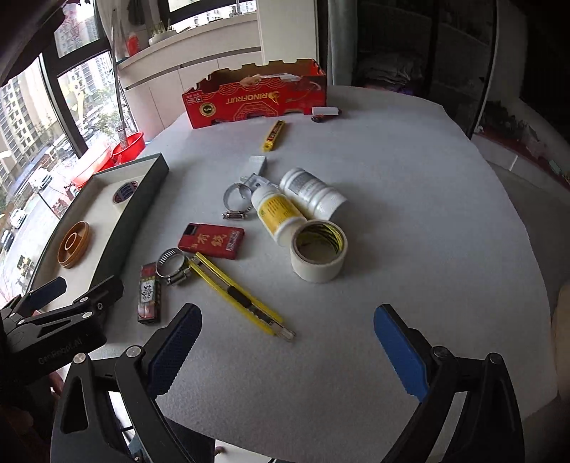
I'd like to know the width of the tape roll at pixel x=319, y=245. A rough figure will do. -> 4 centimetres, roughly.
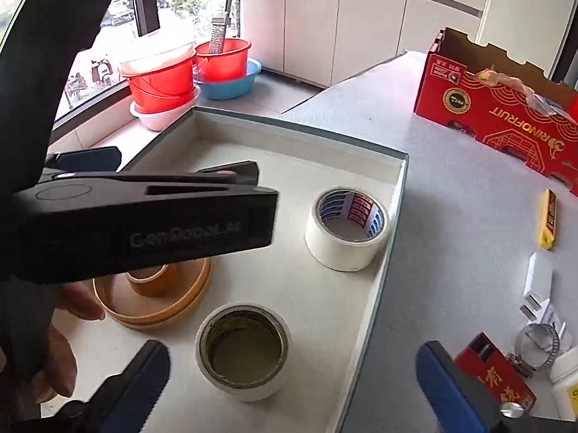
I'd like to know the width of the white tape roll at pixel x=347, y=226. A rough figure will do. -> 5 centimetres, roughly.
